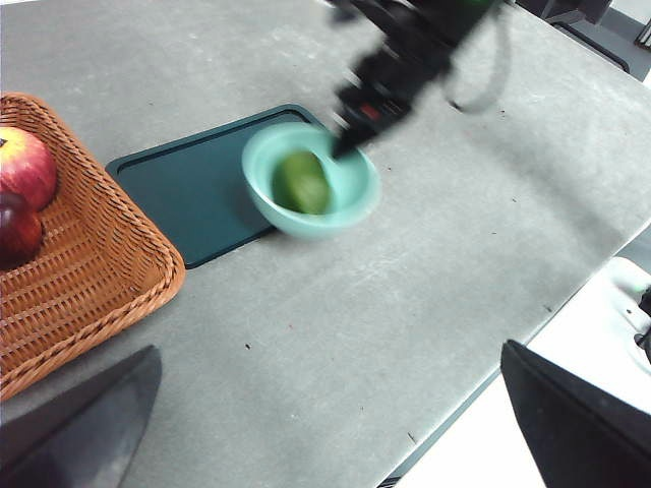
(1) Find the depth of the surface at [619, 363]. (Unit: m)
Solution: The camera is 0.466m from the surface at [619, 363].
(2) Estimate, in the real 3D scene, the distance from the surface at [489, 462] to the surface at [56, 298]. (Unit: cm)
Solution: Roughly 38.6cm in a straight line.
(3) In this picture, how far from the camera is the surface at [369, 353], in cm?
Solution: 42.5cm, roughly.
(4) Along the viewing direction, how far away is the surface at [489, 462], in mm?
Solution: Roughly 385mm.
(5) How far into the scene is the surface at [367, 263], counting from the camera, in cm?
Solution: It's about 48.9cm away.
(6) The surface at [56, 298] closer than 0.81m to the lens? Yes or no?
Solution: yes
